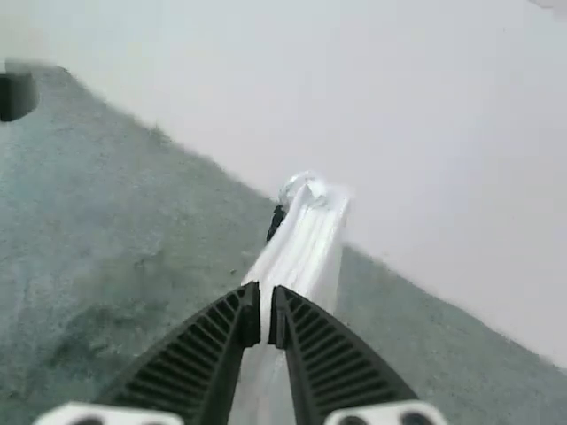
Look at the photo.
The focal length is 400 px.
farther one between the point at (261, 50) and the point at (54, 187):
the point at (261, 50)
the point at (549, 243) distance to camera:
18.2 inches
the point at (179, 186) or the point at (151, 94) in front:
the point at (179, 186)
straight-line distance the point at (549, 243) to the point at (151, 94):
22.9 inches
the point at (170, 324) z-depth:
13.8 inches
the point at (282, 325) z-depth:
4.5 inches
